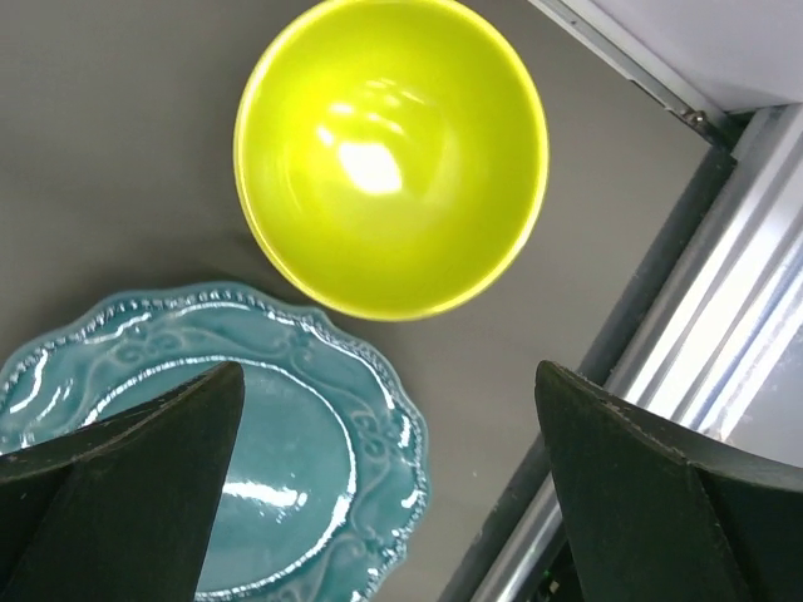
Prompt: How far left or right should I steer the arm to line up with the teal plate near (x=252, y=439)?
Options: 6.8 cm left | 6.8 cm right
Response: 6.8 cm left

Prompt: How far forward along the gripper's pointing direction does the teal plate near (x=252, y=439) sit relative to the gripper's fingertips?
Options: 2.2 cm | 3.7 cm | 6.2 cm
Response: 2.2 cm

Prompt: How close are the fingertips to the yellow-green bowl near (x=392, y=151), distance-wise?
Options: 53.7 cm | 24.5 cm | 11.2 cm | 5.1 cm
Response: 11.2 cm

